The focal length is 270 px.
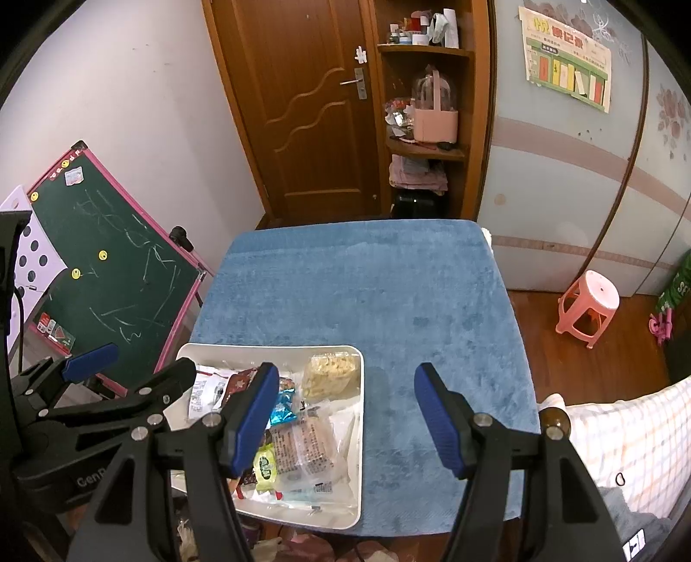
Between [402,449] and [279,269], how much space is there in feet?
1.476

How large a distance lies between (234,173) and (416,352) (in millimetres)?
1529

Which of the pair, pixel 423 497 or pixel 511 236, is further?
pixel 511 236

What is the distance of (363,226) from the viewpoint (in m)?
0.645

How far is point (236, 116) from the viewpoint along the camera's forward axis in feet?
4.086

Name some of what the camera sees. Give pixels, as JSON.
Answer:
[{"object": "checked cloth", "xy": [626, 441]}]

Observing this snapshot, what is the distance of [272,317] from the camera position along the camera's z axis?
20.14 inches

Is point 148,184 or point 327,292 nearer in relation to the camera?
point 327,292

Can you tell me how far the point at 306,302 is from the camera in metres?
0.522

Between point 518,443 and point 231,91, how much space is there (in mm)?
1804

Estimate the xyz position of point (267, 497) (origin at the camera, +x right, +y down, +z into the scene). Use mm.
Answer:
(-117, 296, 296)

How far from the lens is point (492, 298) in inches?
18.39

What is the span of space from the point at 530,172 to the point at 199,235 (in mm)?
1531

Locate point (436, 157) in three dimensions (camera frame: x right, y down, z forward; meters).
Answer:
(0.335, -0.524, 0.844)

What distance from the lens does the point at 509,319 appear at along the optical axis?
1.419ft

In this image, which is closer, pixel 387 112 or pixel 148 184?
pixel 148 184

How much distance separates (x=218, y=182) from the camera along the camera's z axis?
4.184 feet

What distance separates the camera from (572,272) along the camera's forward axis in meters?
1.047
